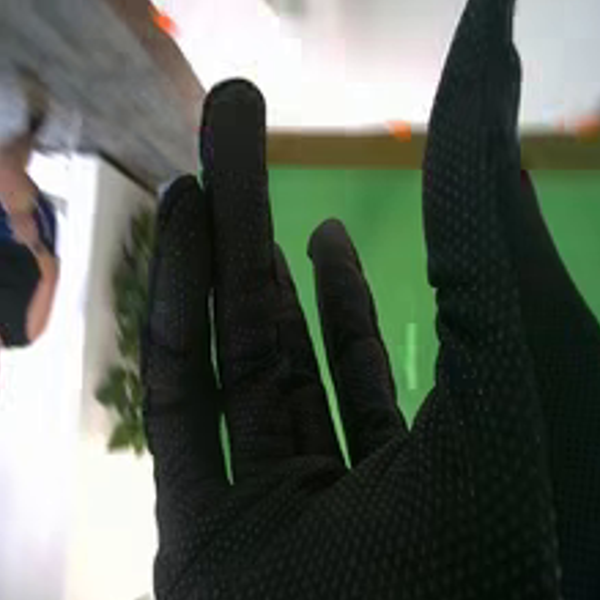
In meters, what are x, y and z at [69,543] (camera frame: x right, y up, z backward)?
(-1.751, -1.045, -2.362)

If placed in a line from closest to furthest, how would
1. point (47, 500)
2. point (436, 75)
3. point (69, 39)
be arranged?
1. point (436, 75)
2. point (69, 39)
3. point (47, 500)

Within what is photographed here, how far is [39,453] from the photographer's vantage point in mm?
2413

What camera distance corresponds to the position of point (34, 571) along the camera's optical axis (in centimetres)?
234.1

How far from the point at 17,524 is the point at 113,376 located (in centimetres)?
86.6

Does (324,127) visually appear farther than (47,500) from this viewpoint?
No

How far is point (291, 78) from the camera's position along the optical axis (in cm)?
23.4

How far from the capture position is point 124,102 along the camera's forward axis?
2006mm

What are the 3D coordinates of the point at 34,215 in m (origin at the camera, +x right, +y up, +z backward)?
(-1.611, 0.290, -1.883)

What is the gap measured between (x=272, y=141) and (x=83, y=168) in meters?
2.88

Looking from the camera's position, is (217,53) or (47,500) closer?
(217,53)

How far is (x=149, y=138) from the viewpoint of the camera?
7.596 ft

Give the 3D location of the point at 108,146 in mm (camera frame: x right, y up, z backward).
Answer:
(-1511, 681, -2441)

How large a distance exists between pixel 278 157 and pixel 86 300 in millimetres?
2684

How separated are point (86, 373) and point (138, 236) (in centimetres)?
77.1

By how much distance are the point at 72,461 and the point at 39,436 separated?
29.4 centimetres

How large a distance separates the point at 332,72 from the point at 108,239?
2.87 meters

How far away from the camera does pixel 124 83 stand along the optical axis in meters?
1.86

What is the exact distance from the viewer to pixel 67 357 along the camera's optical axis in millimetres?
2443

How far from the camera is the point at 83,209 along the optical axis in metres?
2.51

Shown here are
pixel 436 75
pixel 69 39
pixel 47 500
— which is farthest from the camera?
pixel 47 500

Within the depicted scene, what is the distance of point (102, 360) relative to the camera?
2559 mm

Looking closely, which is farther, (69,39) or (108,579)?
(108,579)
